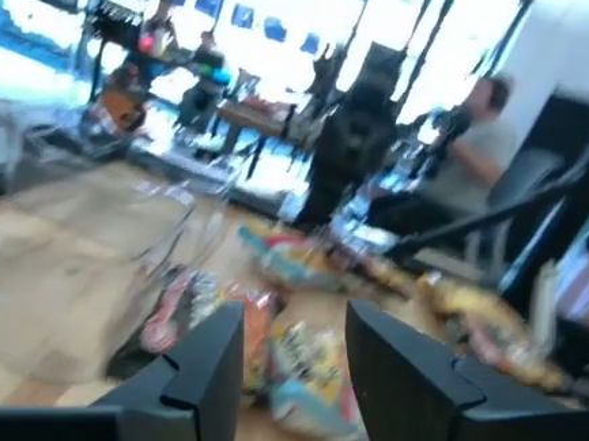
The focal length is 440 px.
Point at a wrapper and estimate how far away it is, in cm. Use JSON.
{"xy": [313, 403], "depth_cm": 31.2}
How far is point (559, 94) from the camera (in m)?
3.20
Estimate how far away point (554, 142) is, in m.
3.26
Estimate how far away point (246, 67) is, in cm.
357.6
